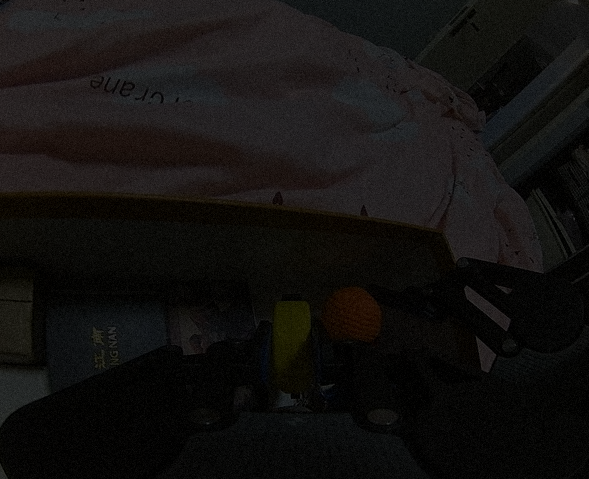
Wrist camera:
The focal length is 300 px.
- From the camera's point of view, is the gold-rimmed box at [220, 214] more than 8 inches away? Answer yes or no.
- No
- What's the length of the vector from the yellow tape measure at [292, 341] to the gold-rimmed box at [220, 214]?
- About 2.5 inches apart.
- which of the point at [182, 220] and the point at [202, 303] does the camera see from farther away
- The point at [202, 303] is the farther one.
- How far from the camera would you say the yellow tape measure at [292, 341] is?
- About 5.1 inches.
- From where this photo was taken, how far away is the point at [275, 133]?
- 10.6 inches from the camera.
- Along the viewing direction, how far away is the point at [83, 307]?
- Depth: 5.1 inches.
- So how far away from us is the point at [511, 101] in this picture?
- Close to 95.9 inches.
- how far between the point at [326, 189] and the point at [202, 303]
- The distance is about 7.2 inches.
